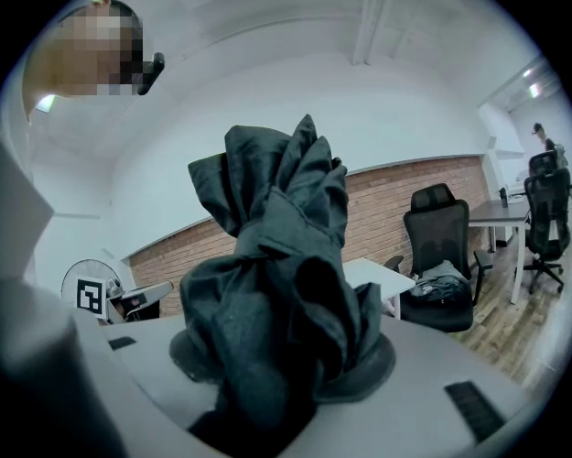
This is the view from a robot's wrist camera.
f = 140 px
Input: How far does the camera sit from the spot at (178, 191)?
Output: approximately 106.6 centimetres
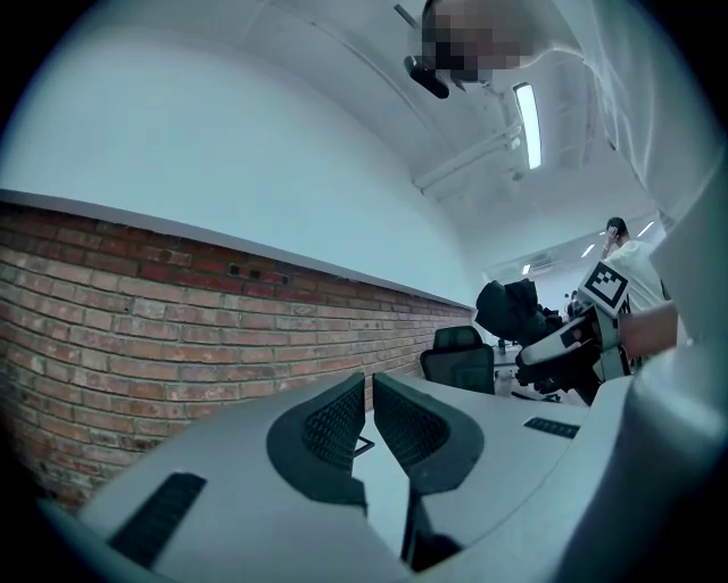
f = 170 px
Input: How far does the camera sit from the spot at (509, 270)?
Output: approximately 357.4 centimetres
